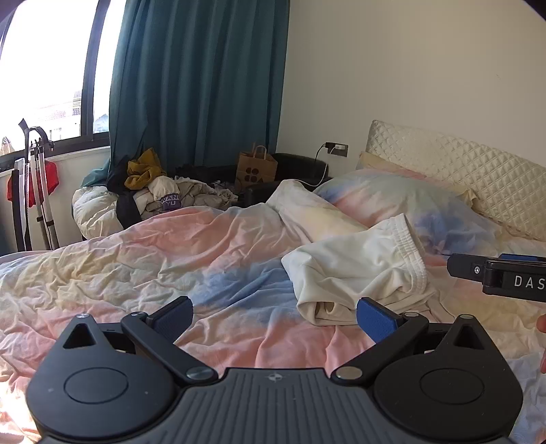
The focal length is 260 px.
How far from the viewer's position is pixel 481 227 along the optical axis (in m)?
0.756

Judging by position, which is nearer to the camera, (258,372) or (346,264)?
(258,372)

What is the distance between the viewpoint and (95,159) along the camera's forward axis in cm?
136.0

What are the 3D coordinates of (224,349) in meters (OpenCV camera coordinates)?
(-0.090, 0.194, 0.410)

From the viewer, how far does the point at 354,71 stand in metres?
1.450

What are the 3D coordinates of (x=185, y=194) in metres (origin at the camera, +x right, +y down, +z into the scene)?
(-0.498, -0.240, 1.334)

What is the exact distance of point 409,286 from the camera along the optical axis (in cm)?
46.5

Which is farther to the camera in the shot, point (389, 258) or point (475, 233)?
point (475, 233)

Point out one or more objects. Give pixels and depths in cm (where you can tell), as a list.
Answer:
- paper bag (256, 169): 185.2 cm
- rack (45, 191)
- ribbed elastic band (411, 256)
- pastel duvet (171, 260): 65.7 cm
- teal curtain (198, 85): 158.8 cm

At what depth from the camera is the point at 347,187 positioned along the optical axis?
39.44 inches

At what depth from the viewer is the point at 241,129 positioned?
196.0 centimetres

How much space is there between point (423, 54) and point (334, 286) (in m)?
1.552

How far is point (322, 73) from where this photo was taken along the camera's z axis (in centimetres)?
164.4

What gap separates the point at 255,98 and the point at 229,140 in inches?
17.28

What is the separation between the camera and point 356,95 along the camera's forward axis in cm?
150.2

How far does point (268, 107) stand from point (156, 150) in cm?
104.8

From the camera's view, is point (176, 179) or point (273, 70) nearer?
point (176, 179)

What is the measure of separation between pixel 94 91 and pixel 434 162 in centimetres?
229.1
